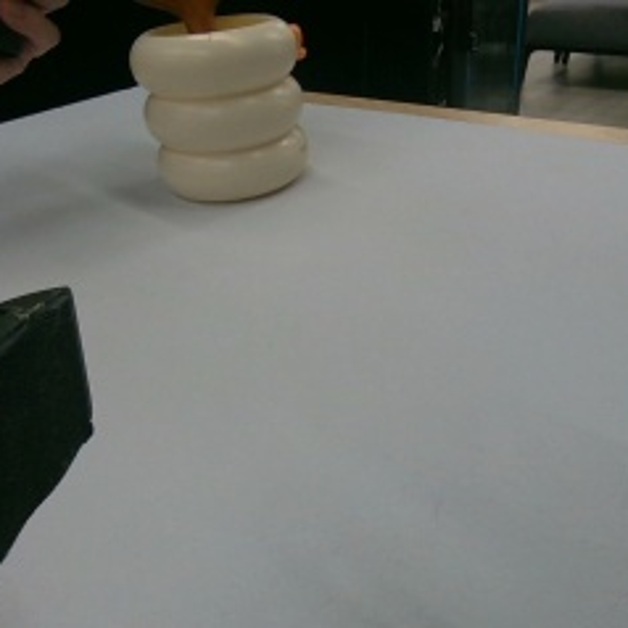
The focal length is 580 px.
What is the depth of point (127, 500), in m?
0.179
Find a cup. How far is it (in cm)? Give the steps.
Pixel: (225, 112)
Edges: (147, 102), (303, 98)
Size in pixels = √((303 - 147)² + (102 - 98)²) = 156 px
Physical size ≈ 9.6 cm
Distance = focal length × physical size / size in pixels = 580 × 9.6 / 156 = 35.7 cm
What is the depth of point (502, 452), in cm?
18.0
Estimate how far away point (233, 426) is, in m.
0.202
